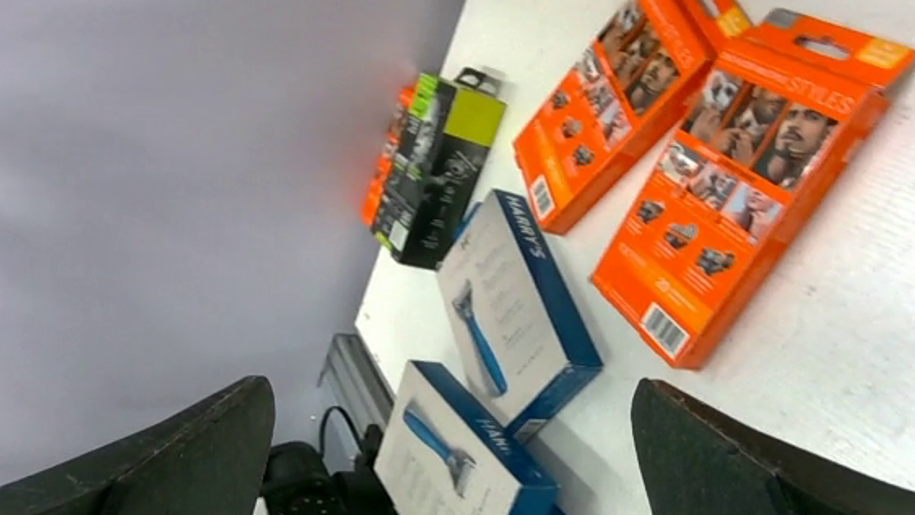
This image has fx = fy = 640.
Estimate the physical length of the orange pack at column 798, row 90 from the picture. A rough figure will do. Write numbers in words. -> nineteen centimetres
How far would I have to move to get from the orange pack at column 798, row 90 to the blue razor at column 462, row 302 in a straight line? A rough figure will do. Write numbers in words. -> thirty-one centimetres
Which of the blue razor at column 462, row 302 or the orange pack at column 798, row 90 is the shorter distance from the camera? -> the orange pack
